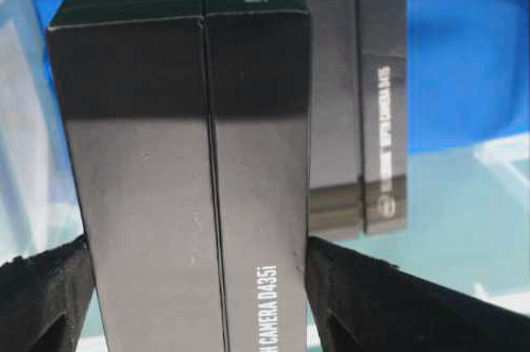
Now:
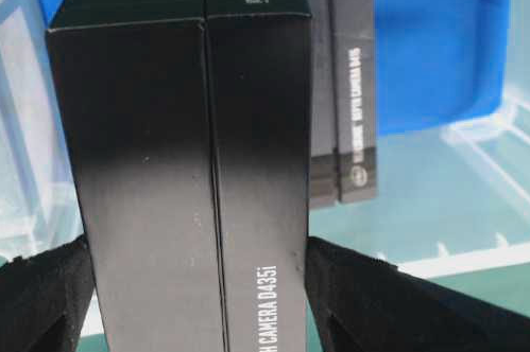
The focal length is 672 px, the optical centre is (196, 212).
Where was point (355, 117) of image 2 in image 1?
[383, 142]
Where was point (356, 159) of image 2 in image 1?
[384, 188]
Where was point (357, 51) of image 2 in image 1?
[387, 70]
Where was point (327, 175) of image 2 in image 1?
[352, 204]
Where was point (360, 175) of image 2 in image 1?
[388, 205]
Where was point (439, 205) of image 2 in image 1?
[474, 236]
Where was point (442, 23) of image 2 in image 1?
[478, 33]
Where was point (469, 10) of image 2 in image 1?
[509, 18]
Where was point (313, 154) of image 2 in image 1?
[336, 182]
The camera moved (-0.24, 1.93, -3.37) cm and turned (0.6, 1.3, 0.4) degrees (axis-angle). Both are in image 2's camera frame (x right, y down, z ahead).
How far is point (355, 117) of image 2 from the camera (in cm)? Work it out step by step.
Match in image 1: (383, 142)
Lens distortion: small
With the camera's turn undone = (383, 142) rotated by (-0.6, -1.3, -0.4) degrees = (366, 148)
Parallax in y = 148 − 117 = 31 px
Pixels from centre = 148 − 212 = -64 px
Depth = (focal length × move down − pixels from centre × move ahead) / parallax = (672 × 1.93 − (-64) × (-3.37)) / 31 = (1296.96 − 215.68) / 31 = 1081.28 / 31 = 34.9 cm
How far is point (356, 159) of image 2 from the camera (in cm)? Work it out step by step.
Match in image 1: (384, 188)
Lens distortion: small
With the camera's turn undone = (384, 188) rotated by (-0.6, -1.3, -0.4) degrees = (367, 194)
Parallax in y = 194 − 159 = 35 px
Pixels from centre = 194 − 212 = -18 px
Depth = (focal length × move down − pixels from centre × move ahead) / parallax = (672 × 1.93 − (-18) × (-3.37)) / 35 = (1296.96 − 60.66) / 35 = 1236.3 / 35 = 35.3 cm
